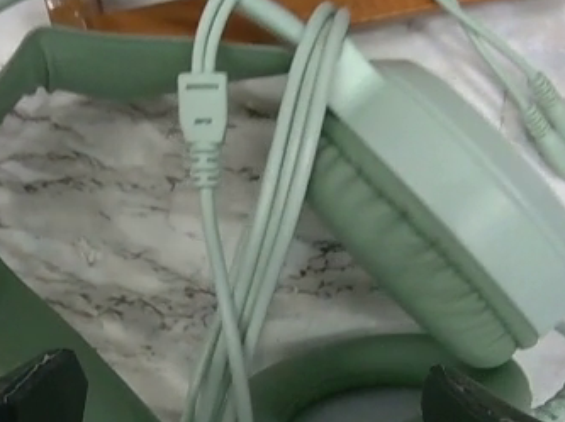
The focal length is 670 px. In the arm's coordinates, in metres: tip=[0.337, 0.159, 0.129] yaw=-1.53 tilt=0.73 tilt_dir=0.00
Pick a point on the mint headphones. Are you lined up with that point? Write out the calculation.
Mint headphones: at (423, 190)
Spot straight below the gripper: (246, 359)
Gap right in the picture ~ 0.044 m
Gap up in the picture ~ 0.043 m
Picture right, in the arm's axes = (cos(yaw), sin(yaw)) = (cos(-1.53), sin(-1.53)) = (0.041, -0.999)
Picture up, in the arm's axes = (-sin(yaw), cos(yaw)) = (0.999, 0.041)
Move = gap right * picture right + gap up * picture up = 0.044 * (0.041, -0.999) + 0.043 * (0.999, 0.041) = (0.045, -0.042) m
New position = tip + move = (0.337, 0.159) + (0.045, -0.042) = (0.382, 0.117) m
Length of the move = sqrt(0.045**2 + (-0.042)**2) = 0.062 m
Lined up (within 0.02 m)? 0.062 >= 0.02, so no
